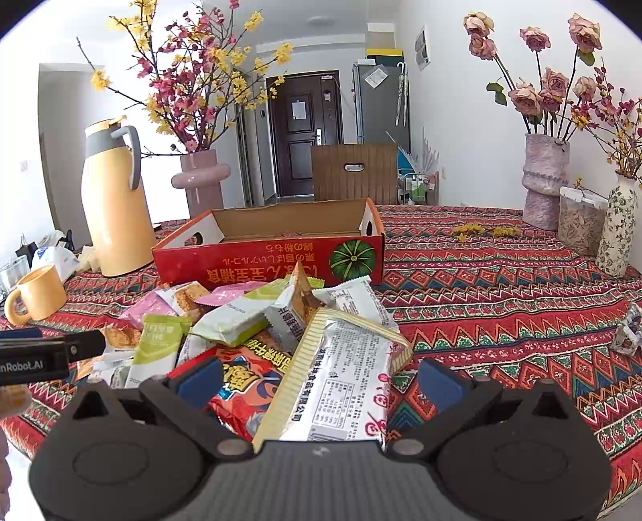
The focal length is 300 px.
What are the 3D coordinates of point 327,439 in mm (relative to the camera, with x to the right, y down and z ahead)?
(3, 85, 153)

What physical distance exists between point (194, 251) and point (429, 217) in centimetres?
53.3

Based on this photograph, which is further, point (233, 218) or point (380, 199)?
point (380, 199)

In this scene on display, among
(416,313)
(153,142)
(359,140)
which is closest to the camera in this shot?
(416,313)

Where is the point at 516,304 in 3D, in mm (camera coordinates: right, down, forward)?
(237, 19, 306)

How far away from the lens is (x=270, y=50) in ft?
11.088

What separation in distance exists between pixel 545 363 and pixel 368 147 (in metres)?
1.213

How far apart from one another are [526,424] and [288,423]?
0.138 metres

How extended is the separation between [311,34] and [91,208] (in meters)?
4.485

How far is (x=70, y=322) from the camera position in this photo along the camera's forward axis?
344 mm

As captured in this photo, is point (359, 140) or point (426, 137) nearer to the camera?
point (426, 137)

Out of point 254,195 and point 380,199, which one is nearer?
point 380,199

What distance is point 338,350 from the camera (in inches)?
8.45

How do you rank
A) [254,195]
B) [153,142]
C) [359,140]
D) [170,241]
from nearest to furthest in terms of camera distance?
[170,241] → [153,142] → [359,140] → [254,195]

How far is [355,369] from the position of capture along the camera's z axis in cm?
19.8

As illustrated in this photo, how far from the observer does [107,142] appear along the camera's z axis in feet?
1.303

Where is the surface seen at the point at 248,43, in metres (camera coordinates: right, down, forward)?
(-1.031, -3.489, 3.056)

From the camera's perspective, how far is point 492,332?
27.4cm

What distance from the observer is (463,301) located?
0.333 m

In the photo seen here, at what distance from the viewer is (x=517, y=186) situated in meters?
0.905

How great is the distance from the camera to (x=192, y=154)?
58.7 centimetres

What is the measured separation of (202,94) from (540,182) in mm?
803

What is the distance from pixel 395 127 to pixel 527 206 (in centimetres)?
257.7
